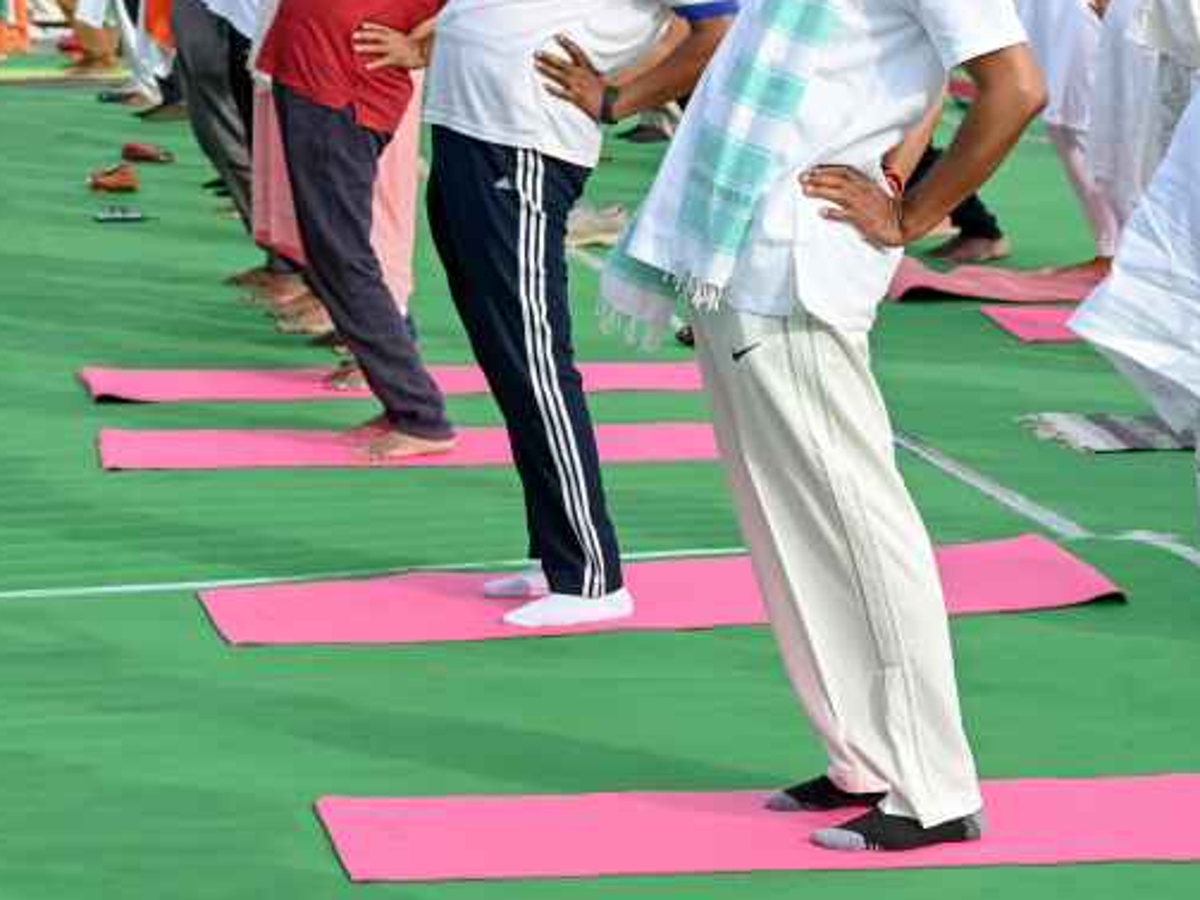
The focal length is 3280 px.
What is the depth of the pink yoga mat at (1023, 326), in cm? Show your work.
Opposite edges: (980, 311), (1072, 313)
True span ≈ 30.7 cm
Span in pixels = √((1072 − 980)² + (313 − 311)²) = 92 px
Depth = focal length × true span / span in pixels = 3280 × 30.7 / 92 = 1094.5 cm
